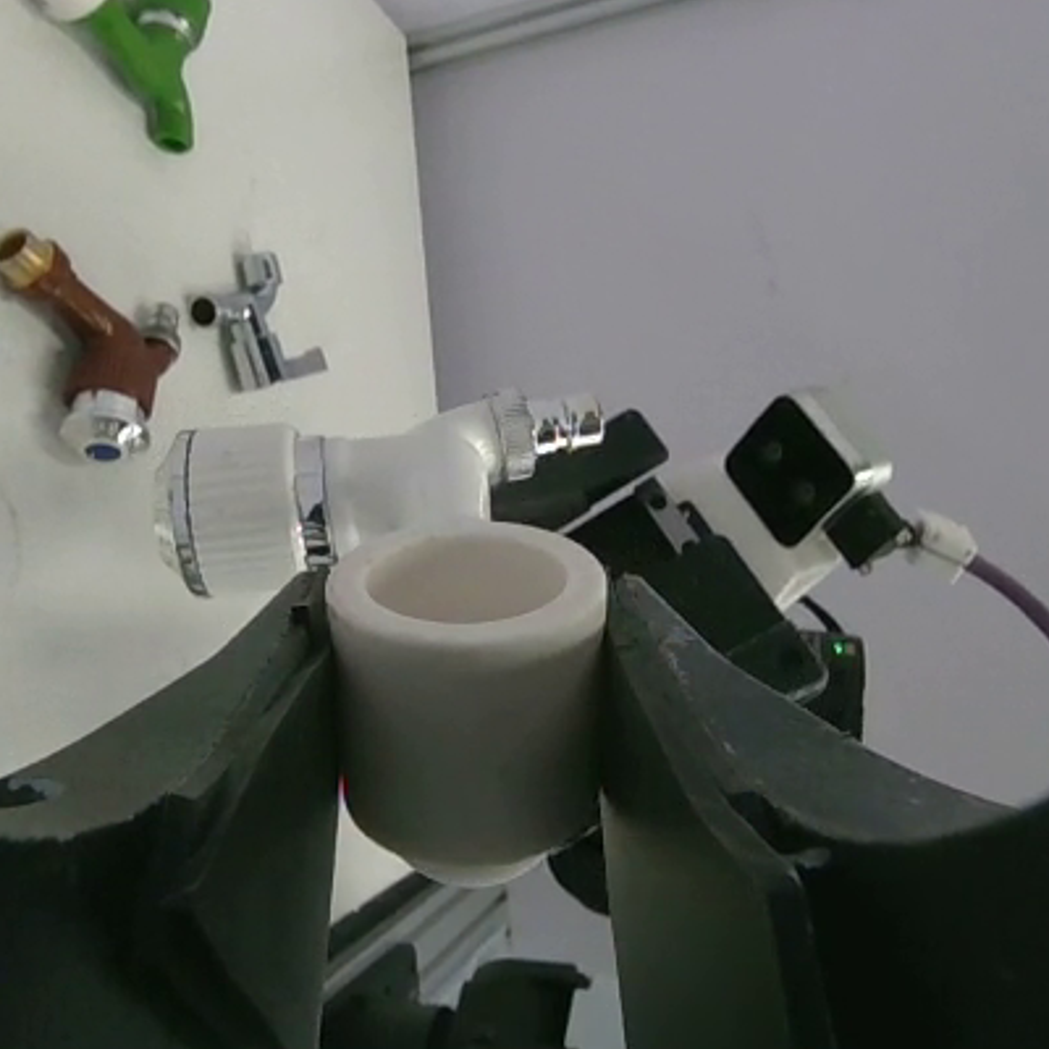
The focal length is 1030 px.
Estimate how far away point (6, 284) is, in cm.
43.2
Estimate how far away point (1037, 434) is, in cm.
78.4
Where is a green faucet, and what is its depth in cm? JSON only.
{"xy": [150, 27], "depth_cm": 52.7}
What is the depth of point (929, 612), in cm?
79.5
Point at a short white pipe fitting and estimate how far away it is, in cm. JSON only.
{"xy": [499, 801], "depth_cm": 11.7}
